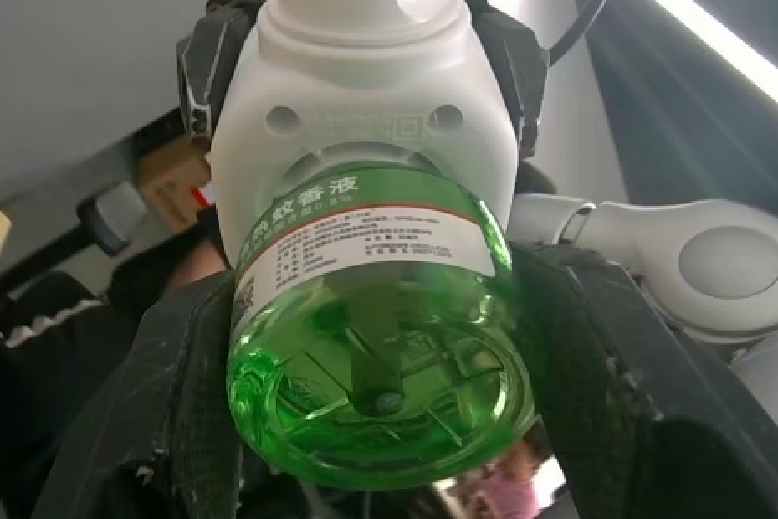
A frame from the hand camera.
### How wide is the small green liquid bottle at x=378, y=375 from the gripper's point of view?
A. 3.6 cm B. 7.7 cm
A.

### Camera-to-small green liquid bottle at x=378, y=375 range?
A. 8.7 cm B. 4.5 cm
A.

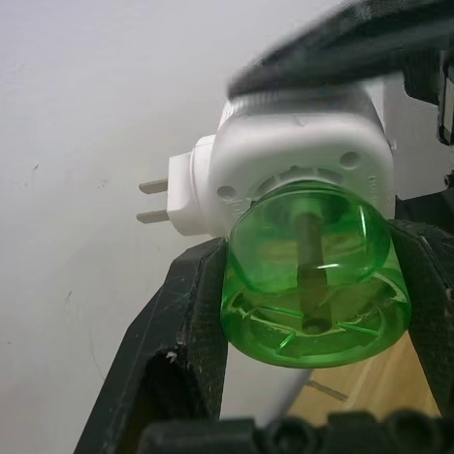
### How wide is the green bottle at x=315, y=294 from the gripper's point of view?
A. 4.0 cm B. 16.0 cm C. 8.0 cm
A.

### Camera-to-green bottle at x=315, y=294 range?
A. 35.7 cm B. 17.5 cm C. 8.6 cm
C.

